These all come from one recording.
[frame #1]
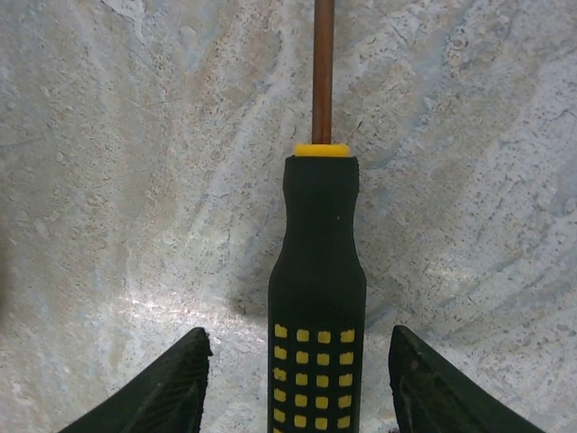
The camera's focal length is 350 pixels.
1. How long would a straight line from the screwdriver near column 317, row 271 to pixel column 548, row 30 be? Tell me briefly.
Close to 3.2 inches.
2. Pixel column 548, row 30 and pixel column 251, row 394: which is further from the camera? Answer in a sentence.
Pixel column 251, row 394 is the farther one.
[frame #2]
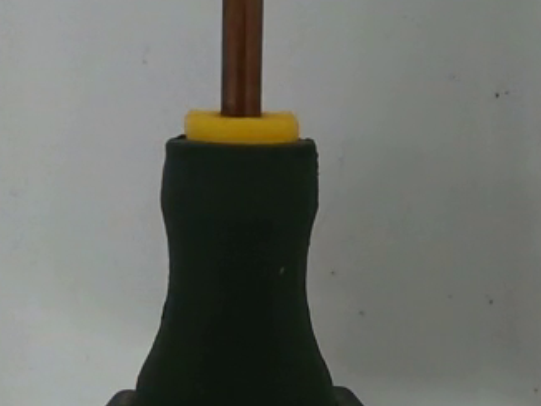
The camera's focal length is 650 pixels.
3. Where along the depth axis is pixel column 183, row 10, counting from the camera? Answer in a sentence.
It's about 5.6 inches away.
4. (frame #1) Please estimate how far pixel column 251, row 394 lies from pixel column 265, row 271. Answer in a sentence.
It comes to 1.8 inches.
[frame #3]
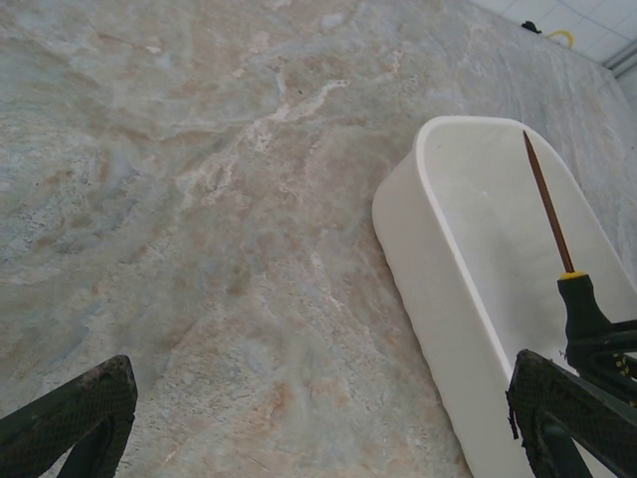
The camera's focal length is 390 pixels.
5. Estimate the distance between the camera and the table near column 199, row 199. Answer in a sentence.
It's about 8.5 inches away.
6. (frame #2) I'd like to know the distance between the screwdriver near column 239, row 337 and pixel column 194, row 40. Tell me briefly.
Estimated: 3.4 inches.
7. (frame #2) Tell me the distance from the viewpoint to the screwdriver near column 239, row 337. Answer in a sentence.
Its depth is about 2.8 inches.
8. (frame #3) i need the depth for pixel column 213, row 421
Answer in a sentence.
Pixel column 213, row 421 sits about 7.0 inches away.
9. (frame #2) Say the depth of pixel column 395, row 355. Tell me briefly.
Approximately 5.4 inches.
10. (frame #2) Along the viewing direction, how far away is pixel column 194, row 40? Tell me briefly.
5.6 inches or so.
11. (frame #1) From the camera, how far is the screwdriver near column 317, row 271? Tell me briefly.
Estimated at 3.3 inches.
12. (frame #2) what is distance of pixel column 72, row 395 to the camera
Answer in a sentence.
That's 5.8 inches.
